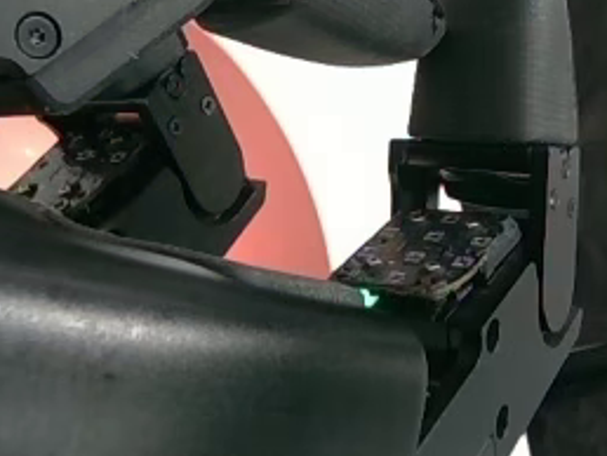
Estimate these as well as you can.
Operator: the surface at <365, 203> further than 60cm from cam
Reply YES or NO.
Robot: NO
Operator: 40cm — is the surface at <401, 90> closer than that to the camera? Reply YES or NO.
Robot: NO
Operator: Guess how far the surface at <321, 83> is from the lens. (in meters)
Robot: Looks like 0.451m.
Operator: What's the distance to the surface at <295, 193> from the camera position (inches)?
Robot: That's 11.6in.
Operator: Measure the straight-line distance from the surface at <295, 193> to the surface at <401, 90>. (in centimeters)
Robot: ~26.3cm
